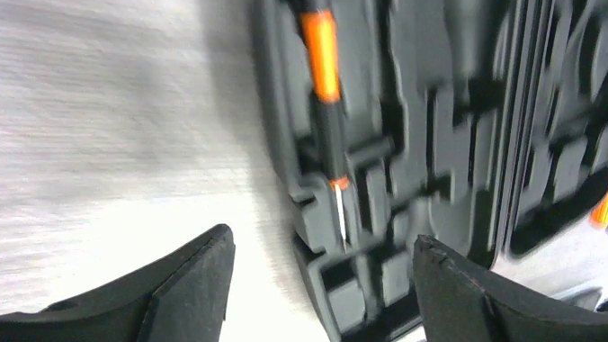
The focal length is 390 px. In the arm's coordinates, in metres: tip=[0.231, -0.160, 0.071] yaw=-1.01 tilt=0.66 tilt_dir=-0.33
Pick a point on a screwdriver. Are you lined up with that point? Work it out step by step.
Screwdriver: pixel (318, 23)
Spot straight below the gripper: (261, 180)
Error right in the picture ≈ 0.015 m
Error up in the picture ≈ 0.074 m
Picture right, in the arm's axes = (cos(yaw), sin(yaw)) = (cos(-1.01), sin(-1.01)) = (0.532, -0.847)
Picture up, in the arm's axes = (-sin(yaw), cos(yaw)) = (0.847, 0.532)
Move = error right × picture right + error up × picture up = 0.015 × (0.532, -0.847) + 0.074 × (0.847, 0.532) = (0.071, 0.027) m
New position = tip + move = (0.231, -0.160) + (0.071, 0.027) = (0.302, -0.133) m
Length of the move = √(0.071² + 0.027²) = 0.076 m
Lined up (within 0.02 m)? 0.076 ≥ 0.02, so no
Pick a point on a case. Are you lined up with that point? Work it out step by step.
Case: pixel (496, 64)
Spot straight below the gripper: (261, 180)
Error right in the picture ≈ 0.133 m
Error up in the picture ≈ 0.050 m
Picture right, in the arm's axes = (cos(yaw), sin(yaw)) = (cos(-1.01), sin(-1.01)) = (0.532, -0.847)
Picture up, in the arm's axes = (-sin(yaw), cos(yaw)) = (0.847, 0.532)
Move = error right × picture right + error up × picture up = 0.133 × (0.532, -0.847) + 0.050 × (0.847, 0.532) = (0.113, -0.086) m
New position = tip + move = (0.231, -0.160) + (0.113, -0.086) = (0.344, -0.246) m
Length of the move = √(0.113² + (-0.086)²) = 0.142 m
Lined up (within 0.02 m)? 0.142 ≥ 0.02, so no
